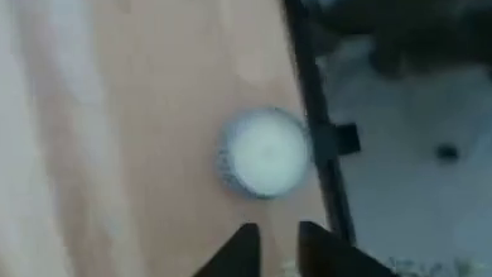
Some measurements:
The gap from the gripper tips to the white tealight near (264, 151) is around 17.9 cm.
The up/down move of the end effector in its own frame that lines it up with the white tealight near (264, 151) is 3.3 cm down.
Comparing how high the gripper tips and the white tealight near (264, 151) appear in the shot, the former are lower.
